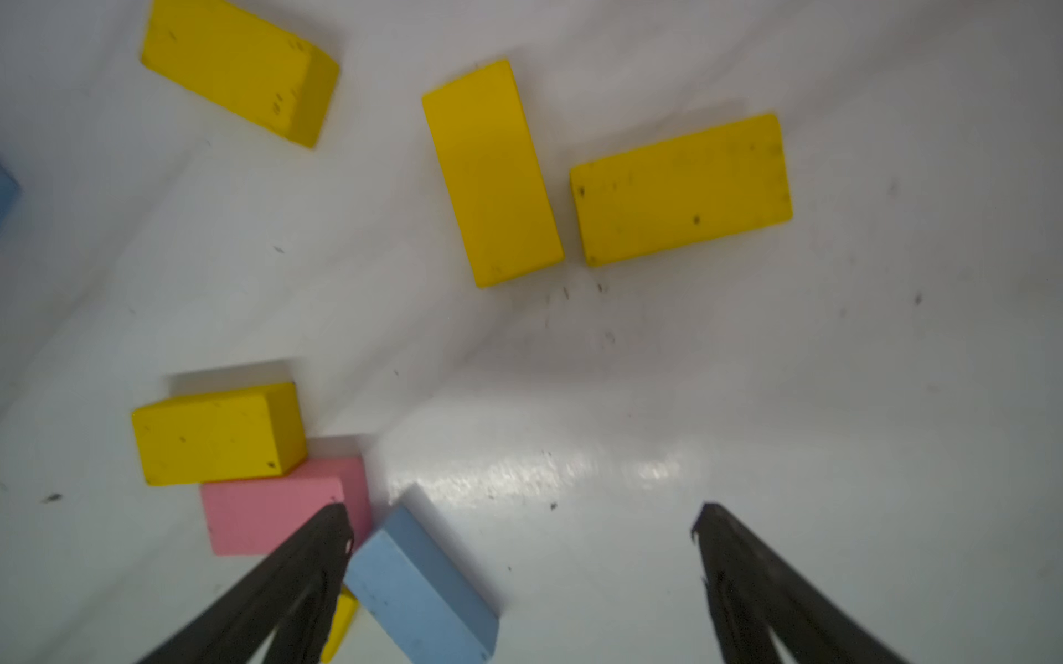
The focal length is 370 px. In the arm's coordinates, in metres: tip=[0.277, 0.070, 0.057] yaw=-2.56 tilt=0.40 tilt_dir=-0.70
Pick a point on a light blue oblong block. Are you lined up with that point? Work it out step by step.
Light blue oblong block: pixel (404, 579)
Going straight down, the gripper lands at: (536, 449)
Gap right in the image: about -0.049 m
Gap up in the image: about -0.045 m
Image right, in the arm's axes = (cos(yaw), sin(yaw)) = (cos(-2.56), sin(-2.56)) = (-0.836, -0.549)
Image up, in the arm's axes = (-sin(yaw), cos(yaw)) = (0.549, -0.836)
Move = gap right * image right + gap up * image up = -0.049 * (-0.836, -0.549) + (-0.045) * (0.549, -0.836) = (0.016, 0.065) m
Target = tip + move = (0.277, 0.070) + (0.016, 0.065) = (0.293, 0.135) m
Length of the move = sqrt(0.016^2 + 0.065^2) = 0.067 m
Lined up (within 0.02 m)? 0.067 >= 0.02, so no
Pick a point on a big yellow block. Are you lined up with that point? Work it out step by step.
Big yellow block: pixel (216, 436)
Going straight down, the gripper lands at: (536, 449)
Gap right in the image: about -0.122 m
Gap up in the image: about 0.004 m
Image right, in the arm's axes = (cos(yaw), sin(yaw)) = (cos(-2.56), sin(-2.56)) = (-0.836, -0.549)
Image up, in the arm's axes = (-sin(yaw), cos(yaw)) = (0.549, -0.836)
Move = gap right * image right + gap up * image up = -0.122 * (-0.836, -0.549) + 0.004 * (0.549, -0.836) = (0.104, 0.064) m
Target = tip + move = (0.277, 0.070) + (0.104, 0.064) = (0.381, 0.134) m
Length of the move = sqrt(0.104^2 + 0.064^2) = 0.122 m
Lined up (within 0.02 m)? 0.122 >= 0.02, so no
